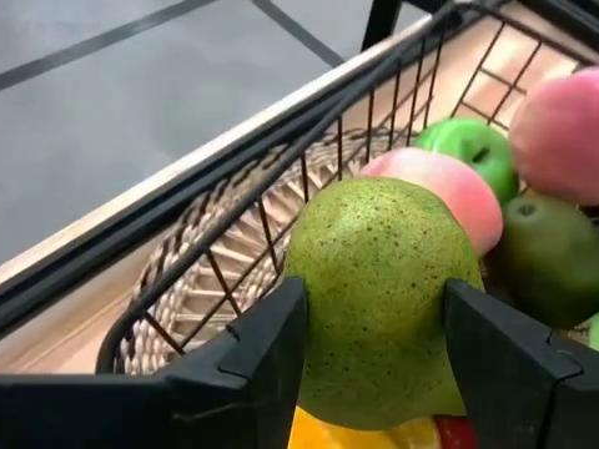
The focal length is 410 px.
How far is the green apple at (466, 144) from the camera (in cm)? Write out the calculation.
True size: about 6.3 cm
Edges: (435, 123), (517, 178)
Size in pixels = sqrt((517 - 435)^2 + (178 - 123)^2) = 99 px
Distance = focal length * true size / size in pixels = 410 * 6.3 / 99 = 26.1 cm
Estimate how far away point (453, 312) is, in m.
0.09
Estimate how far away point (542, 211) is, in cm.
20.8
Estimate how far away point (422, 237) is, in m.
0.11
